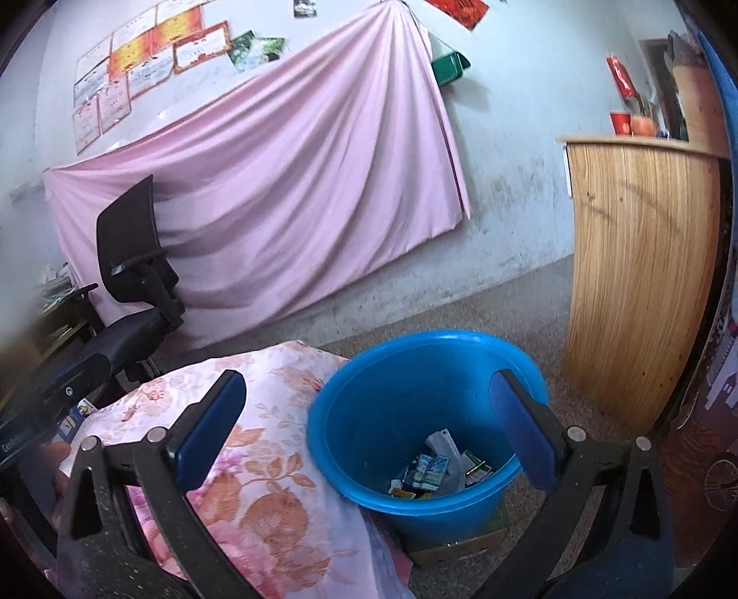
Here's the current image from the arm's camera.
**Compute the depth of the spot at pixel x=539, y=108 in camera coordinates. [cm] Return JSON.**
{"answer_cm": 108.1}

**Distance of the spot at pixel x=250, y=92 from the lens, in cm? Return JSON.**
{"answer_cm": 81.7}

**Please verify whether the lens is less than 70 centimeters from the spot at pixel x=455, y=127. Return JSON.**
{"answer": false}

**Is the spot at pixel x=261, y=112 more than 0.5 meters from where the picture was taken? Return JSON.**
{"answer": true}

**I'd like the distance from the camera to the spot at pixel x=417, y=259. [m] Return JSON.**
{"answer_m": 1.250}

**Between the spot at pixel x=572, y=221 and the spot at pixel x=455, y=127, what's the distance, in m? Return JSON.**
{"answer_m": 0.984}

